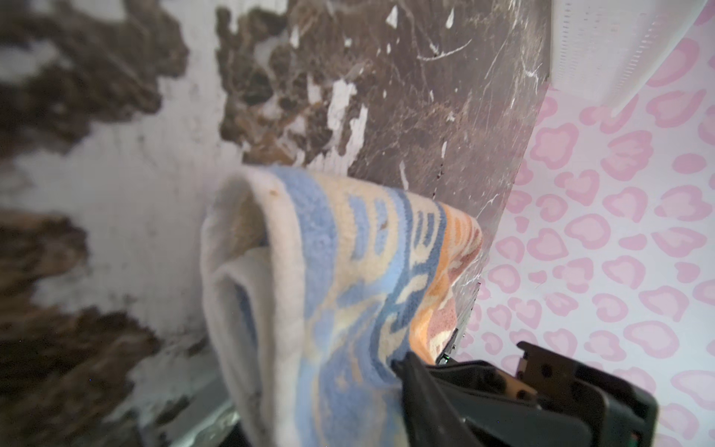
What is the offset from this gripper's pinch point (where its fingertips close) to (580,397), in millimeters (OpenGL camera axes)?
(110, -25, -23)

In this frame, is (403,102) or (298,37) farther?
(403,102)

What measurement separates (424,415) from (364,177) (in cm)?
8.1

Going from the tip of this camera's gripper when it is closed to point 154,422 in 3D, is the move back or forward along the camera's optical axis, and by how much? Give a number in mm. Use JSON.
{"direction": "back", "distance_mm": 24}

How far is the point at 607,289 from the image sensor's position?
0.539m

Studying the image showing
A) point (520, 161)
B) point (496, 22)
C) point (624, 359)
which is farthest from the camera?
point (624, 359)

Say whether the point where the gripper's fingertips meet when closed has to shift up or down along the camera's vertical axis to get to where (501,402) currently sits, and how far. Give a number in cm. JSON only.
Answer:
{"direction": "down", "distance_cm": 2.0}

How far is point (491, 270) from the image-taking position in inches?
26.25

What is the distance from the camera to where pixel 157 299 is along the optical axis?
0.061 m

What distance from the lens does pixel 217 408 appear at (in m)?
0.086

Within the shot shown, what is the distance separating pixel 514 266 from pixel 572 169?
24.0cm

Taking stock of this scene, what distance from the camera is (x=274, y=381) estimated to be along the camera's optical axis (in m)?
0.061

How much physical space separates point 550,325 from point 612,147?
0.392 metres

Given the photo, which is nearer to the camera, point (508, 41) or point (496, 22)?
point (496, 22)

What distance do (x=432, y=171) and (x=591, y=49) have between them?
0.982 feet

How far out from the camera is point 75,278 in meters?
0.048

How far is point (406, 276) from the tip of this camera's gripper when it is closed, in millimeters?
42

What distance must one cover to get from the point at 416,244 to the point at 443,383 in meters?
0.061

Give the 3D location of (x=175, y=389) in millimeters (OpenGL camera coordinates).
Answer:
(-49, -45, -72)

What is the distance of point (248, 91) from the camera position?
0.062 metres

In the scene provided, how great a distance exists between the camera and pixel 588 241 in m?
0.543

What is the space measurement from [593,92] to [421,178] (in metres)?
0.434

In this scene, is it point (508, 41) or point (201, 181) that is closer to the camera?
point (201, 181)

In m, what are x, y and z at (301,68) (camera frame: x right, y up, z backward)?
(-0.013, 0.041, -0.071)

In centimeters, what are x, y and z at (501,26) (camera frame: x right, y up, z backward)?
(11.4, 13.5, -18.4)

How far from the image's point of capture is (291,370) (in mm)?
63

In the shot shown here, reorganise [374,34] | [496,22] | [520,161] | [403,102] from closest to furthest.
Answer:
1. [374,34]
2. [403,102]
3. [496,22]
4. [520,161]
